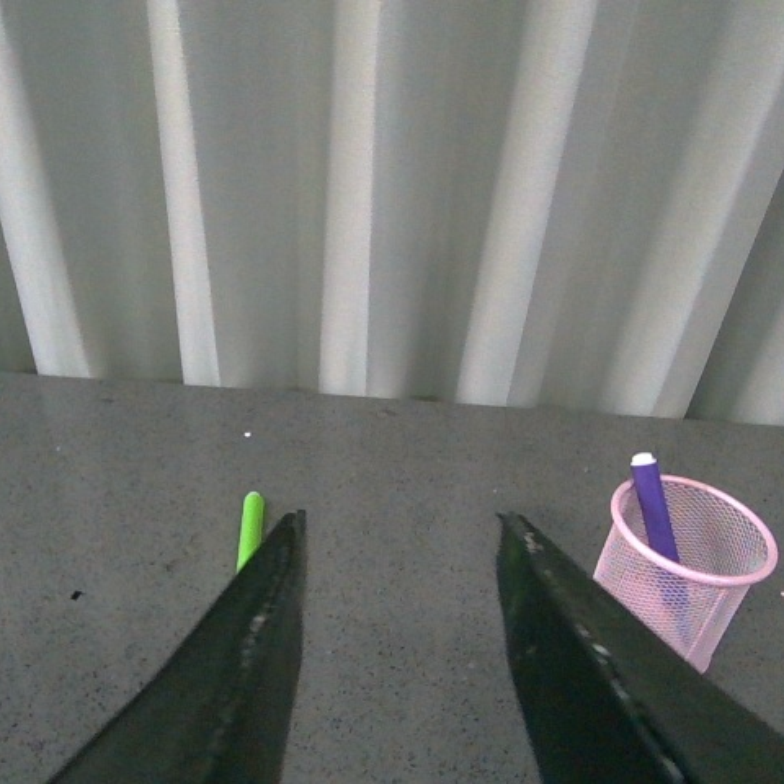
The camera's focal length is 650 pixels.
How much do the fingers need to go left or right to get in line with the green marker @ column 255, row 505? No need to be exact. It comes to 7 centimetres to the left.
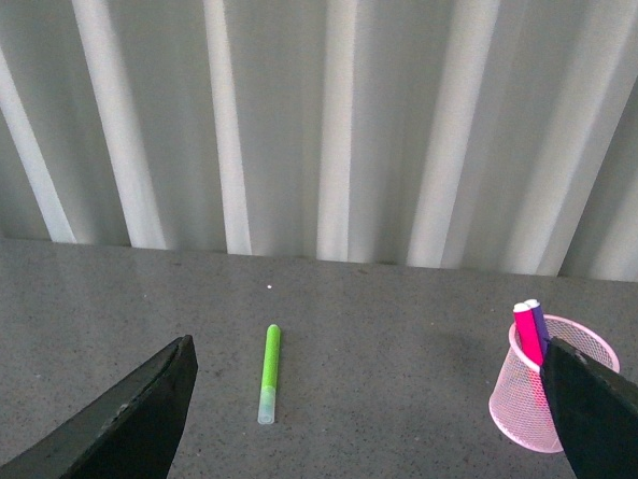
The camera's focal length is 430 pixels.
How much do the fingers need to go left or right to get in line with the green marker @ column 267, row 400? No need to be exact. It comes to 7 centimetres to the left.
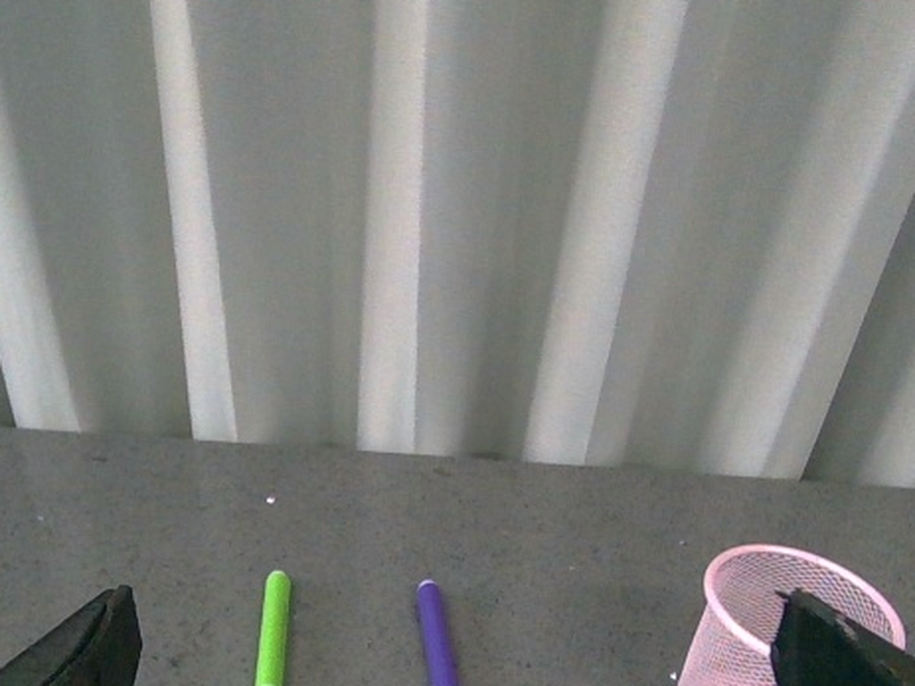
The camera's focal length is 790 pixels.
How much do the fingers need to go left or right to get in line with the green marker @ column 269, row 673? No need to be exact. It comes to 7 centimetres to the left.
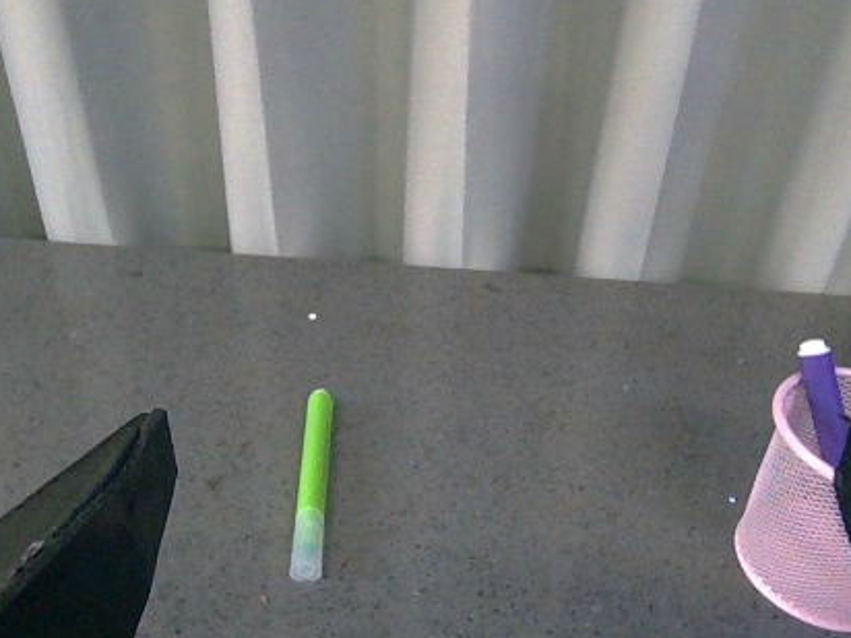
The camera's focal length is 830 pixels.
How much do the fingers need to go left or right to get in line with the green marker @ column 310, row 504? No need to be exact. It comes to 7 centimetres to the left.
